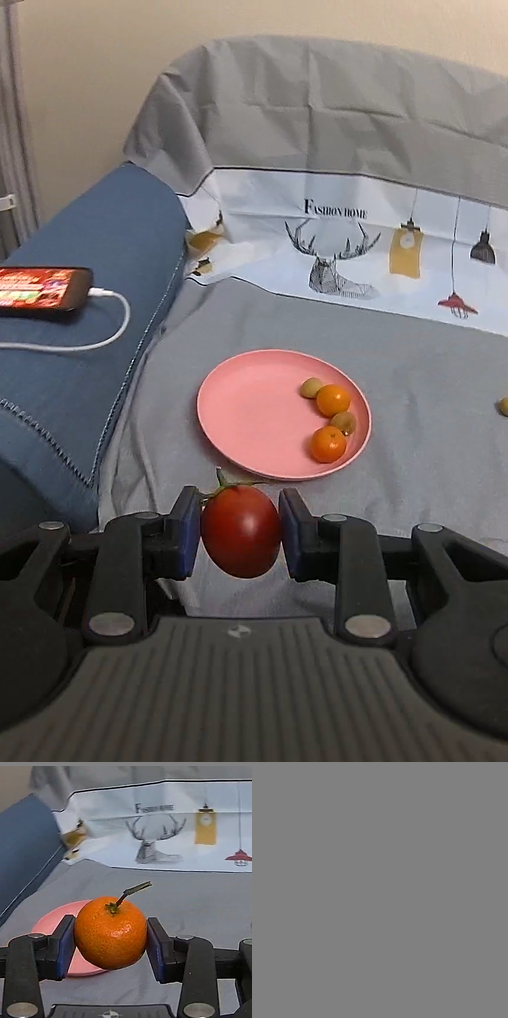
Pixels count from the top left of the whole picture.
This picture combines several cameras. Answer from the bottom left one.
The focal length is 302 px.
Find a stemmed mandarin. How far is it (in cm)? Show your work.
Pixel: (111, 932)
Opposite edges: (75, 922), (147, 927)
Size in pixels = sqrt((147 - 75)^2 + (927 - 922)^2) = 72 px
True size: about 3.1 cm
Distance from the camera = focal length * true size / size in pixels = 302 * 3.1 / 72 = 13.0 cm
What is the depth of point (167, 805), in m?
0.83
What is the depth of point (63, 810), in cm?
85.8
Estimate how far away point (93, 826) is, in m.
0.91
